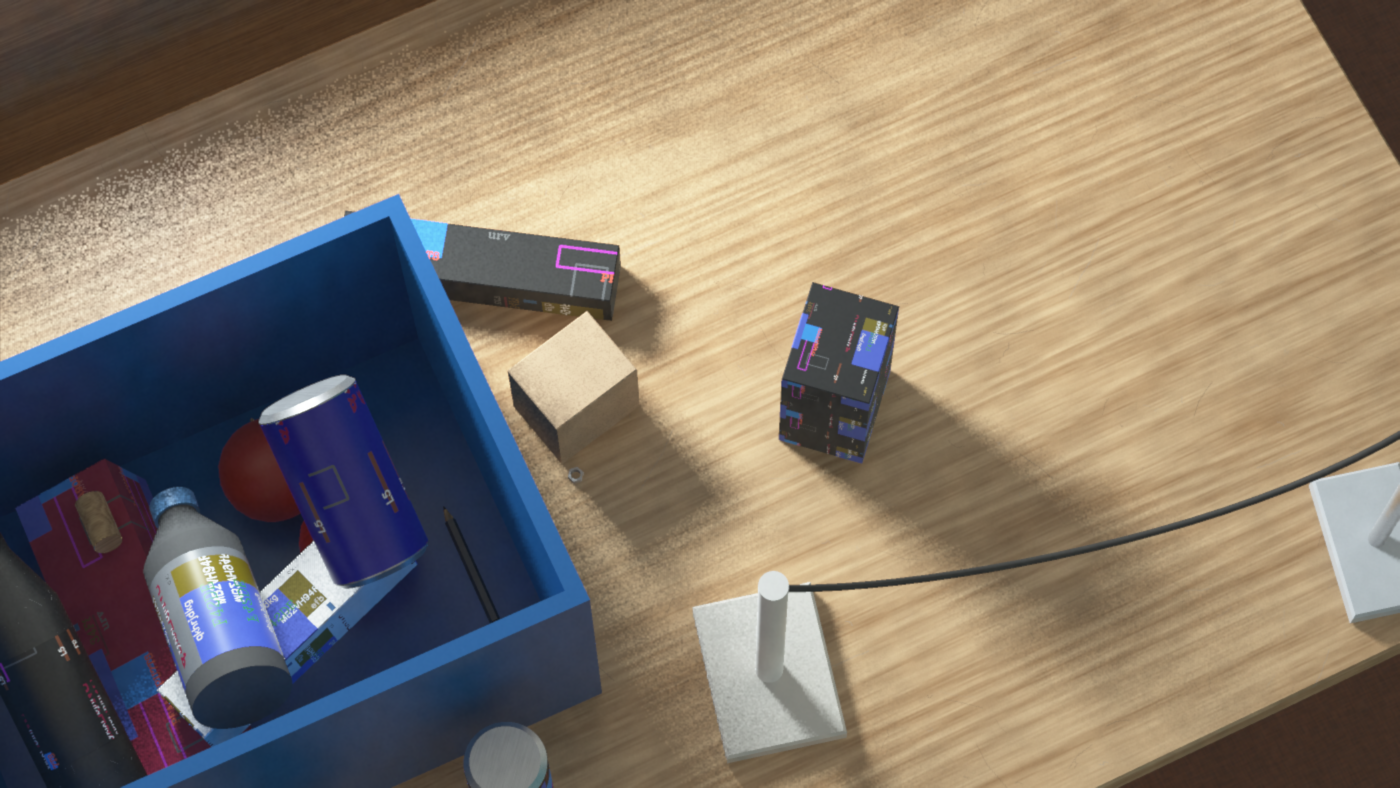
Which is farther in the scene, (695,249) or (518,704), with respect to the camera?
(695,249)

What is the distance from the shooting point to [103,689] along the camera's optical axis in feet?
6.90

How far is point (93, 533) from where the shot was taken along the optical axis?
2160 millimetres

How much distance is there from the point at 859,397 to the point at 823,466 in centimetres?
12.3

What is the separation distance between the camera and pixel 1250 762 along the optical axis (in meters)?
2.84

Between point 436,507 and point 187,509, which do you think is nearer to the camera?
point 187,509

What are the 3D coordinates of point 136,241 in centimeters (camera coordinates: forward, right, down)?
(234.4, -40.1, -10.9)

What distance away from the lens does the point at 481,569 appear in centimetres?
225.5

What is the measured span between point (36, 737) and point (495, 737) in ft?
0.95

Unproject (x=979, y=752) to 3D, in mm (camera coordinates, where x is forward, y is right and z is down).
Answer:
(2211, 188, 241)

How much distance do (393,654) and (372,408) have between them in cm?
17.9

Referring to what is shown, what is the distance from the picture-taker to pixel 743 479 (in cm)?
227.9

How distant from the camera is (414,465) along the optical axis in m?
2.28

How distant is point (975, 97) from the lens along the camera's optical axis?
2379mm

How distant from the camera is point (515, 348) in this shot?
2314 millimetres

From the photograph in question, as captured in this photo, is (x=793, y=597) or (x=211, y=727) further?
(x=793, y=597)

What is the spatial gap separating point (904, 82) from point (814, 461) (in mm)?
298
